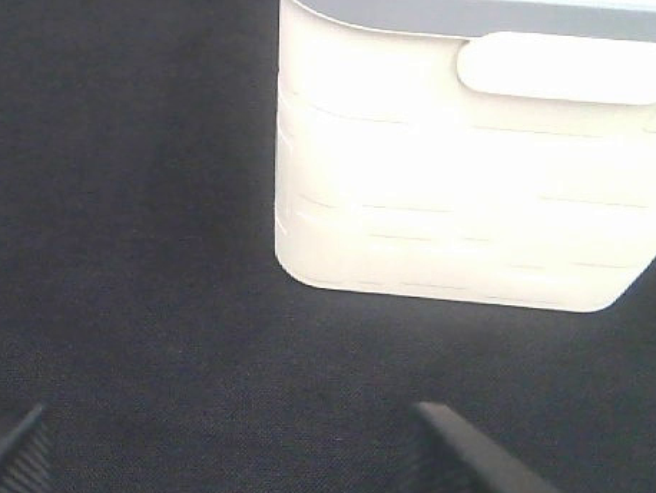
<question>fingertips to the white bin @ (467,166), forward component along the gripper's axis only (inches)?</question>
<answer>Around 9.2in</answer>
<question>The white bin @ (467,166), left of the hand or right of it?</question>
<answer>Right</answer>
